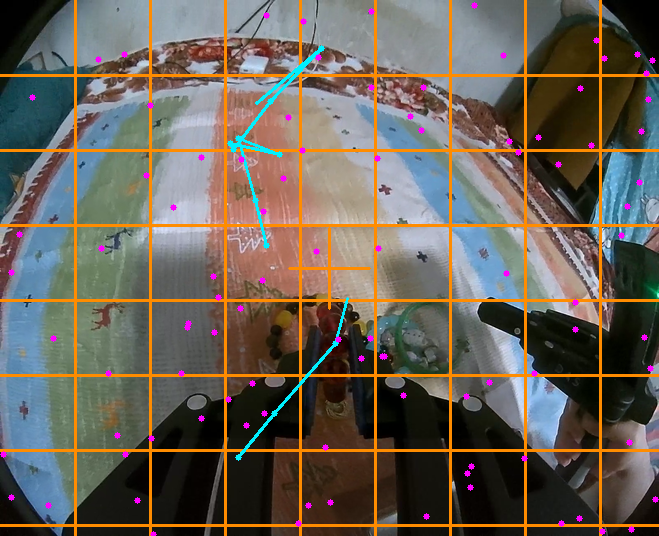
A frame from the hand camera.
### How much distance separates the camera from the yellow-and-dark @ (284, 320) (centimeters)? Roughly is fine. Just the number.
20

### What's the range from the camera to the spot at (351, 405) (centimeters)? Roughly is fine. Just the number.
18

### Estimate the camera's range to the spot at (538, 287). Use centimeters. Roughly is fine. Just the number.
36

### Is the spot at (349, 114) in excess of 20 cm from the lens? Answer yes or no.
yes

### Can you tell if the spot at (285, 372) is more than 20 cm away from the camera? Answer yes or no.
no

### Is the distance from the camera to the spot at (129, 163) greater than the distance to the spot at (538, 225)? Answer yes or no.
no

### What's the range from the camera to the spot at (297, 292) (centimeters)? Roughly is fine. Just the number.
22

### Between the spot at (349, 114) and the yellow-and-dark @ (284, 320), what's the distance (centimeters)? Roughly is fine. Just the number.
48

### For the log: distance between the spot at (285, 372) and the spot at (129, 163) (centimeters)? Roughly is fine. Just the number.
36

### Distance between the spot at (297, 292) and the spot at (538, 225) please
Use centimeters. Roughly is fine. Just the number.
72

